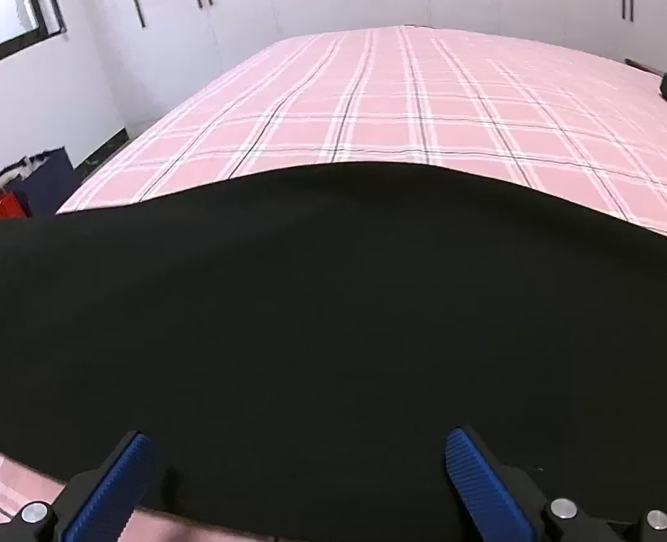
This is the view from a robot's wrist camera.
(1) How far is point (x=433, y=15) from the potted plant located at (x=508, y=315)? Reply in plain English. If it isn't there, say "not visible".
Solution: not visible
(2) Depth reading at the pink plaid bed located at (x=424, y=102)? Reply in plain English. If it isn't there, say "not visible".
Solution: I'd say 448 mm.
